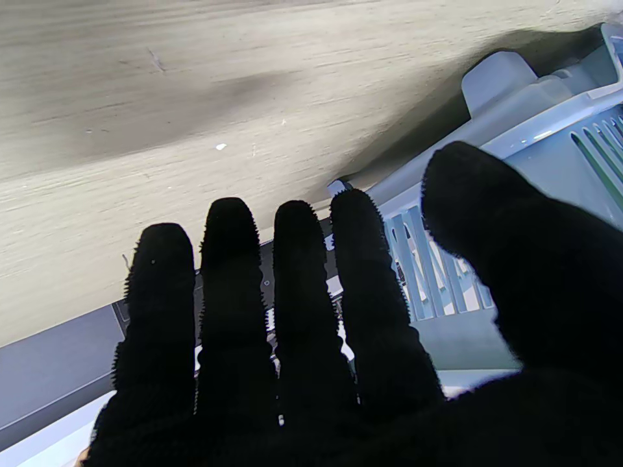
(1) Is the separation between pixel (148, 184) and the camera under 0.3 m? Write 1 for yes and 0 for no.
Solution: 1
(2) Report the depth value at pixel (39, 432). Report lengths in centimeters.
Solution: About 46.1 cm.
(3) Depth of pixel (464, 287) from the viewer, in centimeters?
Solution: It's roughly 24.6 cm from the lens.
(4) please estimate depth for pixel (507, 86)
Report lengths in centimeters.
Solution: It's about 23.7 cm away.
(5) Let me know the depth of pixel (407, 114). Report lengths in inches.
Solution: I'd say 11.1 in.
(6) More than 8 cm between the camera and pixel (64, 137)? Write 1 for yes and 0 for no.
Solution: 1
